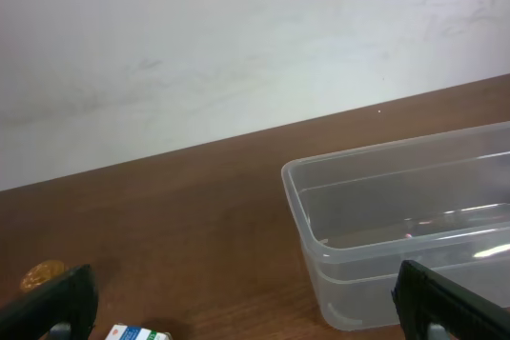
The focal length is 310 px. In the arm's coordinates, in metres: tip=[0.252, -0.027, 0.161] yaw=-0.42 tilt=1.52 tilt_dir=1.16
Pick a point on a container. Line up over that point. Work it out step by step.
Container: at (416, 198)
Where the gripper would land: below the image
Error right in the image: about 0.161 m
Error up in the image: about 0.210 m
Image right, in the arm's axes = (cos(yaw), sin(yaw)) = (cos(-0.42), sin(-0.42)) = (0.913, -0.408)
Image up, in the arm's axes = (-sin(yaw), cos(yaw)) = (0.408, 0.913)
Move = error right * image right + error up * image up = 0.161 * (0.913, -0.408) + 0.210 * (0.408, 0.913) = (0.233, 0.126) m
Goal = tip + move = (0.252, -0.027) + (0.233, 0.126) = (0.485, 0.099) m
Distance to move = sqrt(0.233^2 + 0.126^2) = 0.265 m
Already lined up (within 0.02 m)? 0.265 >= 0.02, so no
